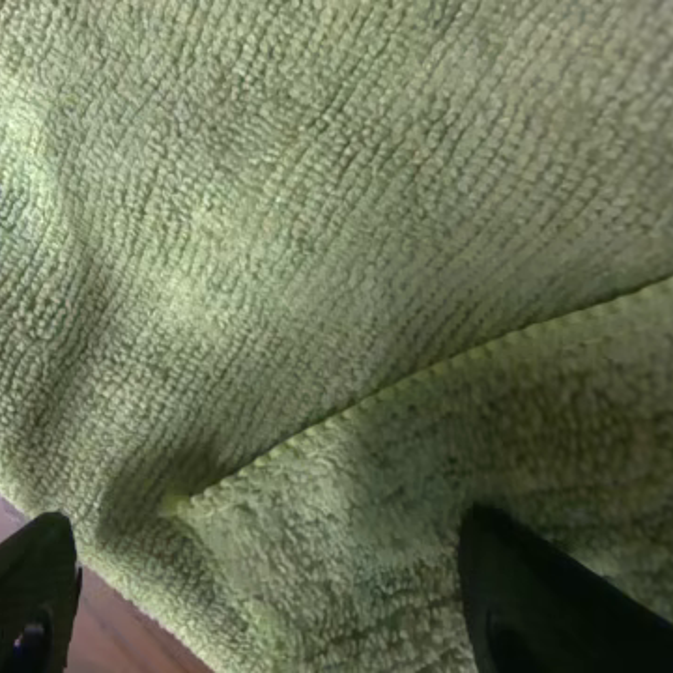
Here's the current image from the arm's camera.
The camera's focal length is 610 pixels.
Counting only the direction the gripper points, the cloth seen at column 303, row 272 is ahead of the jaw tips by 0.6 cm.
The lateral offset of the cloth seen at column 303, row 272 from the gripper fingertips is 0.6 cm right.
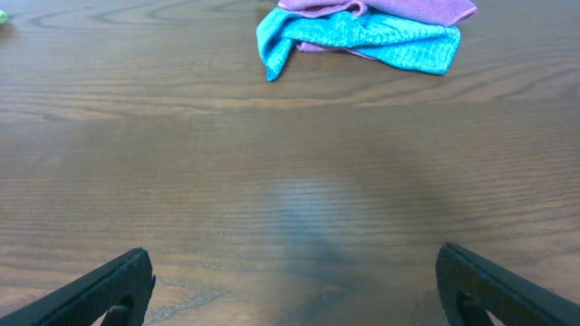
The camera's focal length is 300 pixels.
Counting only the direction the gripper points, the cloth seen at column 413, row 45 is ahead of the jaw tips by 28.7 cm.
The lateral offset of the cloth seen at column 413, row 45 from the gripper fingertips is 14.2 cm right.
